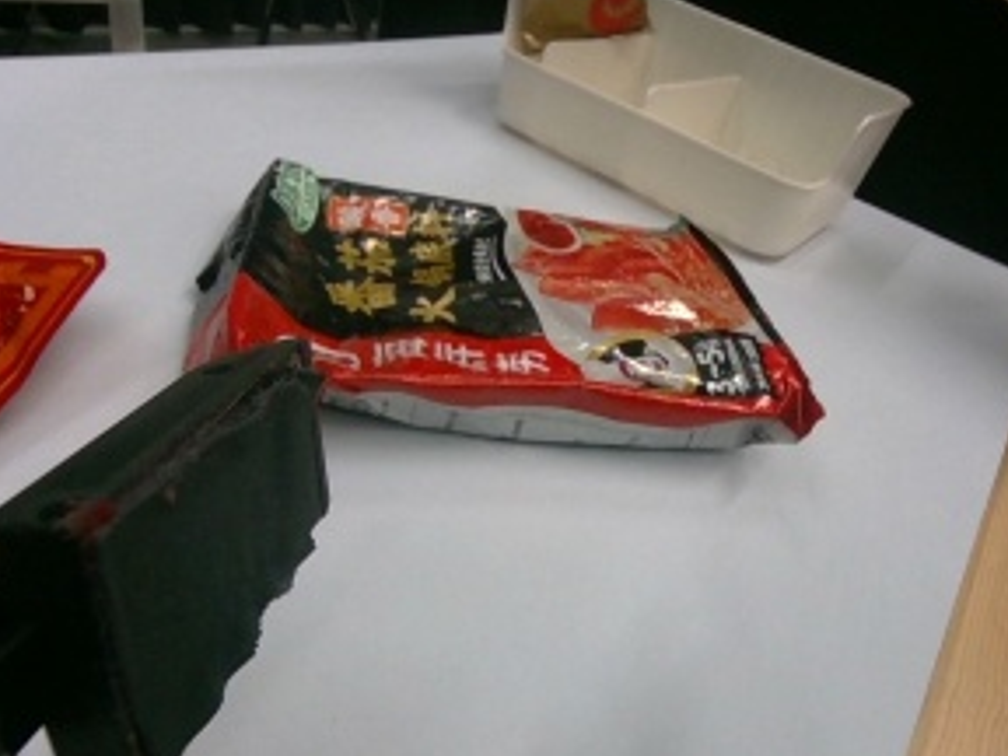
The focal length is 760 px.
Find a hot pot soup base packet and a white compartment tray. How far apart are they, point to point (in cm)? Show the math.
Hot pot soup base packet: pixel (516, 323), depth ≈ 27.5 cm
White compartment tray: pixel (726, 124), depth ≈ 53.5 cm
Difference in the image plane ≈ 18.7 cm
Depth difference = 53.5 − 27.5 = 26.0 cm
Straight-line distance = √(difference in the image plane² + depth difference²) = √(18.7² + 26.0²) = 32.0 cm
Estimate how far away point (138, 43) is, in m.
1.61
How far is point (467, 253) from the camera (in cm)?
31.0
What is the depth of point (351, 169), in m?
0.39
